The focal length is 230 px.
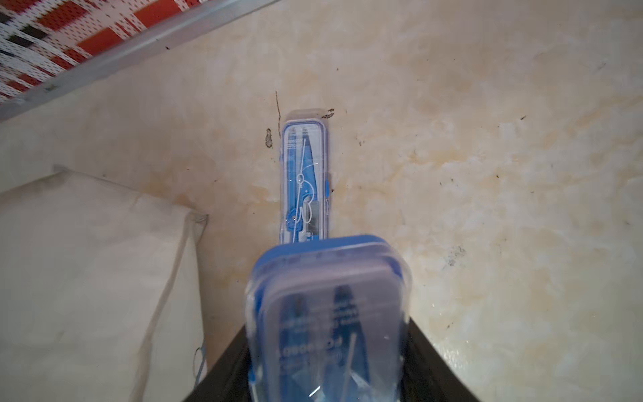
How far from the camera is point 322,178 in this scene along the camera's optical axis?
0.796 feet

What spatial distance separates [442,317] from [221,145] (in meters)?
0.309

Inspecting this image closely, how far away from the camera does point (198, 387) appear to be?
53mm

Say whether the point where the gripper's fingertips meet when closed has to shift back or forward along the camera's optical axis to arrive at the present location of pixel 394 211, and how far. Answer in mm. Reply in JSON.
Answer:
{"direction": "forward", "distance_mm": 141}

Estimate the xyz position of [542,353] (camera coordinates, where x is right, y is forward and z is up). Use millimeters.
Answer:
(203, 206, -133)

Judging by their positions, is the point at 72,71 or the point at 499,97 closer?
the point at 499,97

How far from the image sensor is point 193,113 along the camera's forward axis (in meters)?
0.298

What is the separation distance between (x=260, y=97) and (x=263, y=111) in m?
0.016

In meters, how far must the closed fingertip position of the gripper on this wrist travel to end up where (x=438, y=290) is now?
0.179

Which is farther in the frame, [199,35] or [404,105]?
[199,35]

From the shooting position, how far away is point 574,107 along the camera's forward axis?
205mm

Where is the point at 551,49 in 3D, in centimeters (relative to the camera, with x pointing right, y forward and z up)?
(21.5, 21.0, 13.0)

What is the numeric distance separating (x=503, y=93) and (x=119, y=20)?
0.506 metres

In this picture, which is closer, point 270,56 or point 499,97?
point 499,97

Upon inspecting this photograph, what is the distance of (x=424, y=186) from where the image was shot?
23.0cm

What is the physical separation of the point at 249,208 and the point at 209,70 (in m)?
0.178

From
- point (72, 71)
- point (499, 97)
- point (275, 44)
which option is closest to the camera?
point (499, 97)

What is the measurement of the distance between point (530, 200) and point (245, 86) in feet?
1.073

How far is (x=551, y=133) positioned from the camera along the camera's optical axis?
0.680 ft

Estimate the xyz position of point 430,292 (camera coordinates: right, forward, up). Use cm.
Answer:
(11.0, 22.7, -8.8)

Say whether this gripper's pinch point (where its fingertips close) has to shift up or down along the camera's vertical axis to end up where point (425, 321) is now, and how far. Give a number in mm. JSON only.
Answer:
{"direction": "down", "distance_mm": 65}

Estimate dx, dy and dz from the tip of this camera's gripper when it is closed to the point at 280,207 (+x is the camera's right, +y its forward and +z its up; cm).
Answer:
(-4.9, 17.1, 4.1)

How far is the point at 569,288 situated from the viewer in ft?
0.664

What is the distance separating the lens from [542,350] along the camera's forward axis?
0.677ft

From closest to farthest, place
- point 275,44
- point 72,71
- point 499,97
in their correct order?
point 499,97
point 275,44
point 72,71

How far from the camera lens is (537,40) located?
213 millimetres

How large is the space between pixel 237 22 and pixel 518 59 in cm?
31.7
